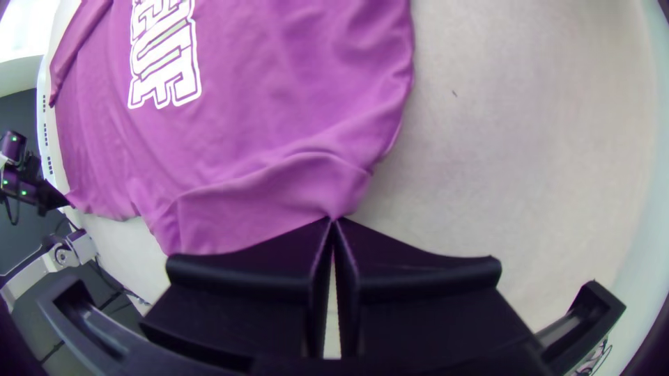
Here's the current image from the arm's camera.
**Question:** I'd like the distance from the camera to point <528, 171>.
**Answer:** 11.1 cm

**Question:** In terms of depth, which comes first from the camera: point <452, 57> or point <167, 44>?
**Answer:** Point <452, 57>

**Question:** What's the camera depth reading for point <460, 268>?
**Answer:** 3.8 cm

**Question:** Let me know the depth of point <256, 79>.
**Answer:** 12.1 cm

